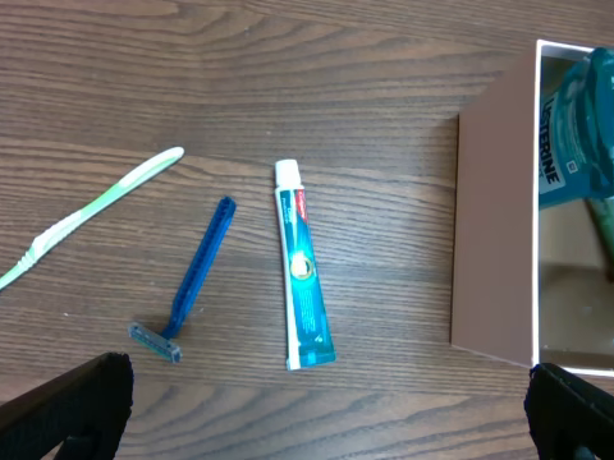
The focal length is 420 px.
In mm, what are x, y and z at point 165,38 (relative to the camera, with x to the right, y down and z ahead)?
(-107, -146, 321)

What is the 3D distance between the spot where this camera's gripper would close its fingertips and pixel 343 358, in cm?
20.8

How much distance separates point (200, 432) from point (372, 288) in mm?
153

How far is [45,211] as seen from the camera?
29.3 centimetres

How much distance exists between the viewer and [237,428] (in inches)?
11.05

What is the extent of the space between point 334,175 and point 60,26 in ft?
0.761

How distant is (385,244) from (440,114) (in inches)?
4.63

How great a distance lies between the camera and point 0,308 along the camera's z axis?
0.922 ft

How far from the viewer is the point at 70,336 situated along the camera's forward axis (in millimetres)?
282

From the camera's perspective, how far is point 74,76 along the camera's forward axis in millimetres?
311

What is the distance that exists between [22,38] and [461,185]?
0.341 metres

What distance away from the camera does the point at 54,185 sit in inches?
11.68

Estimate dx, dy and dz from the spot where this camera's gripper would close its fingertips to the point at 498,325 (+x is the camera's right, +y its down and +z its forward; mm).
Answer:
(107, 21, 140)

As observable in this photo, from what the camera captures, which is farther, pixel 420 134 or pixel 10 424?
pixel 420 134

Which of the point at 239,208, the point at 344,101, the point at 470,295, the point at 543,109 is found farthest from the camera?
the point at 344,101

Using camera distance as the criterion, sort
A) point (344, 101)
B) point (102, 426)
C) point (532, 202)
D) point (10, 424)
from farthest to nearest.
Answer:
point (344, 101) → point (532, 202) → point (102, 426) → point (10, 424)

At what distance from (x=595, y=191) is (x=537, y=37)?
0.211 meters

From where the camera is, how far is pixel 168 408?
0.279 metres

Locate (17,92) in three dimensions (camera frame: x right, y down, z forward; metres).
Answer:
(-0.207, -0.098, 0.305)

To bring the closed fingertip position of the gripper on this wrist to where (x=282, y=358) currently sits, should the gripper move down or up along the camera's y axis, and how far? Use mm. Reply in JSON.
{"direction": "down", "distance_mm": 56}

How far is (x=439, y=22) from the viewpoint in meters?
0.344

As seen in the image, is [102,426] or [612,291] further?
[612,291]

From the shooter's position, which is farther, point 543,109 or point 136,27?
point 136,27

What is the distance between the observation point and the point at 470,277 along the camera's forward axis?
0.906ft

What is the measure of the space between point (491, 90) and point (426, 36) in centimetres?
9.4

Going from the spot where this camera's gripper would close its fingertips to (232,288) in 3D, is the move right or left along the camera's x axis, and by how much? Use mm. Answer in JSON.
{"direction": "left", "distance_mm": 56}

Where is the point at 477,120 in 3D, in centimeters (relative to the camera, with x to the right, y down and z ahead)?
(12.4, -7.9, 29.6)
